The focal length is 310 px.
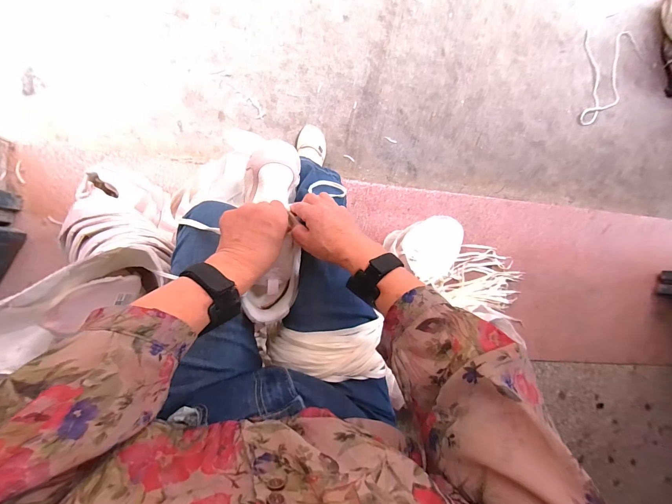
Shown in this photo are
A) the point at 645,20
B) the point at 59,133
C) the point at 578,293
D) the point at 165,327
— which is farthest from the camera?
the point at 645,20

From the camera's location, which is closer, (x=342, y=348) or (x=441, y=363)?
(x=441, y=363)

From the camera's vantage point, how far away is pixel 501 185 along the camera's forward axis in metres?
1.012

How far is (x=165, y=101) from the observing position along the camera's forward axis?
0.869m

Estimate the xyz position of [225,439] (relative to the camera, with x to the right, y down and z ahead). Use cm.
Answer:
(-8.9, 15.1, 24.6)

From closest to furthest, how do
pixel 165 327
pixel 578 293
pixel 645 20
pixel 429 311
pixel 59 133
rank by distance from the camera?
pixel 165 327
pixel 429 311
pixel 59 133
pixel 578 293
pixel 645 20

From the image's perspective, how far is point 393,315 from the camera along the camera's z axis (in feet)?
1.043

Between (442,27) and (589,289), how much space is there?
101.2 cm

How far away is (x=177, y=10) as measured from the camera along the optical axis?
898 millimetres

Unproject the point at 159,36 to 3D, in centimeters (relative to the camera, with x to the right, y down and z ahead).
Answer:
(-51.3, -62.7, 88.8)

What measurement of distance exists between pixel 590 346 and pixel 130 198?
1.418 metres

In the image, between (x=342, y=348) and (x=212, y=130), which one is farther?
(x=212, y=130)

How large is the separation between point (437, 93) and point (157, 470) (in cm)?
112.0

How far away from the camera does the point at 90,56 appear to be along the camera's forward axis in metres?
0.865

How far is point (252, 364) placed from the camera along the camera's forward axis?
17.67 inches

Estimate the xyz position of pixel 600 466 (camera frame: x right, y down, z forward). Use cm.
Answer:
(93.6, 75.7, 107.9)

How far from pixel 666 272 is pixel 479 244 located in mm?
683

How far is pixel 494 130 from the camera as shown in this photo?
102.1cm

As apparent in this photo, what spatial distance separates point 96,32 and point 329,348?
3.672ft

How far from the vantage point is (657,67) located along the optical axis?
1.148 m

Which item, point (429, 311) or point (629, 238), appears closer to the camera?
point (429, 311)

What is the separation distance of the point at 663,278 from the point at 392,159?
1.029 m

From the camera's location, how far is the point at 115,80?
2.837 ft
